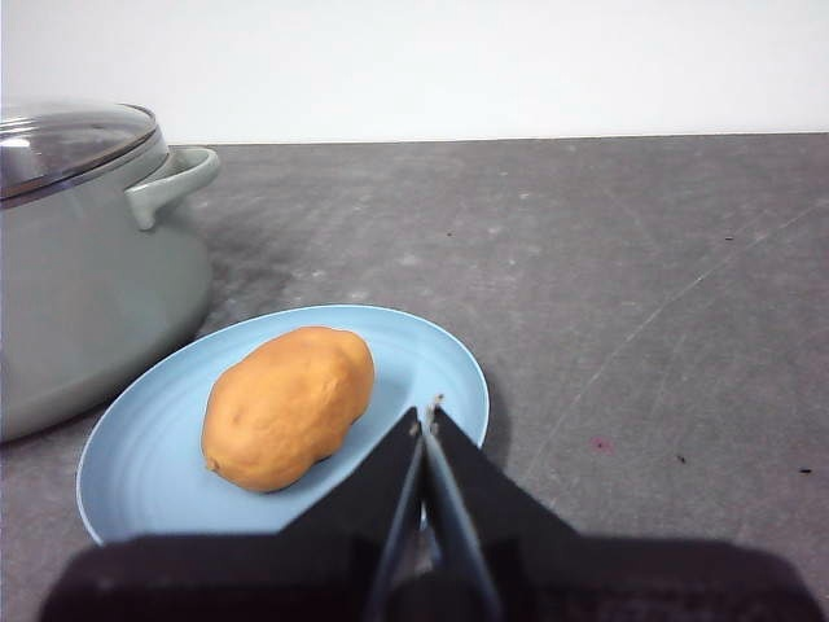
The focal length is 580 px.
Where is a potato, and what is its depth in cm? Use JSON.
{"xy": [286, 406], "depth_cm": 26.3}
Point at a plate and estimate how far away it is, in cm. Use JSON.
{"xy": [143, 454], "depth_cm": 30.3}
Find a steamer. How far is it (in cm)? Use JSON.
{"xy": [79, 312], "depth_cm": 30.5}
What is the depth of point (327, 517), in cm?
8.3
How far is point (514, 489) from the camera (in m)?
0.093
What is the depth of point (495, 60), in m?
0.707
